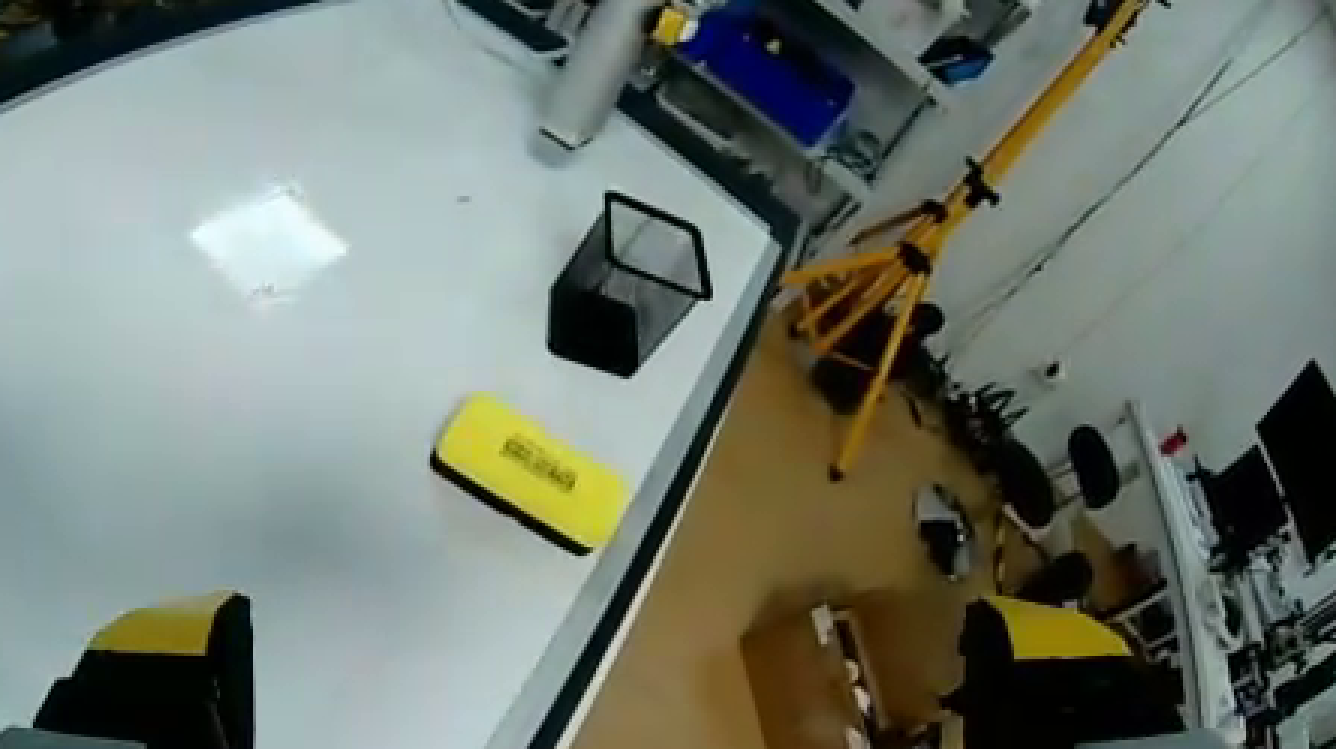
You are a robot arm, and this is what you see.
What is the real-world size of the eraser at its longest (centimeters)?
11.5
